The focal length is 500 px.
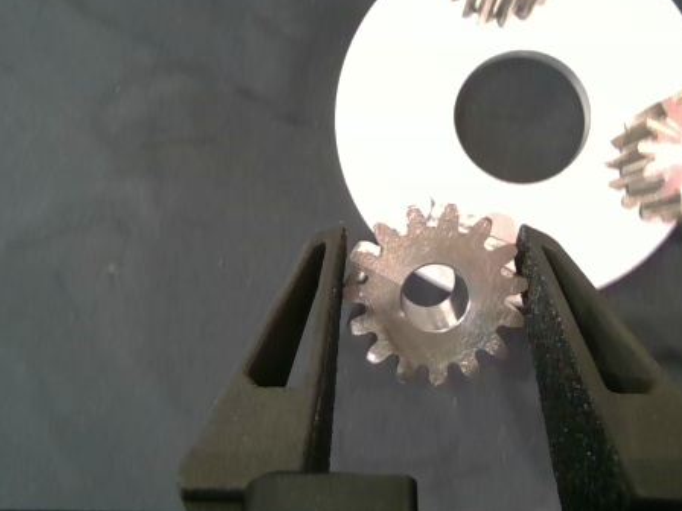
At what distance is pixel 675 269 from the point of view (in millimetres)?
177

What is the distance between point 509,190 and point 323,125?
73 millimetres

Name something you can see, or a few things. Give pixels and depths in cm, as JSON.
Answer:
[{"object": "pale carrier pin", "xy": [430, 291], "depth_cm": 18.5}]

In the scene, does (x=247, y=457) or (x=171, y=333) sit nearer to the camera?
(x=247, y=457)

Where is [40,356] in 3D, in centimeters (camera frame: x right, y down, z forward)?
(-11.7, 4.0, 20.4)

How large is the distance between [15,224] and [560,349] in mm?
204

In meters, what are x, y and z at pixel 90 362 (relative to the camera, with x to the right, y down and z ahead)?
(-0.097, 0.042, 0.201)

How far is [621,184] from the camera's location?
0.162 metres

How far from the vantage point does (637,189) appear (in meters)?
0.158

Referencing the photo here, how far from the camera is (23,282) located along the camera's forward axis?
203 millimetres

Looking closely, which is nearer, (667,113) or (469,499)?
(667,113)

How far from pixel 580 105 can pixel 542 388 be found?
0.124 metres

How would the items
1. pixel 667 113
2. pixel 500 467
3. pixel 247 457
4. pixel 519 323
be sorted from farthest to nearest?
pixel 500 467, pixel 667 113, pixel 519 323, pixel 247 457

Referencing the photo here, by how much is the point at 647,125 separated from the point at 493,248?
79 mm

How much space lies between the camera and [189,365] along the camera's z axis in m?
0.197

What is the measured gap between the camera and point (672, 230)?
177mm

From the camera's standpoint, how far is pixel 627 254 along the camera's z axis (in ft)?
0.560

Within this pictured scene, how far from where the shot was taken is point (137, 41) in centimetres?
19.4
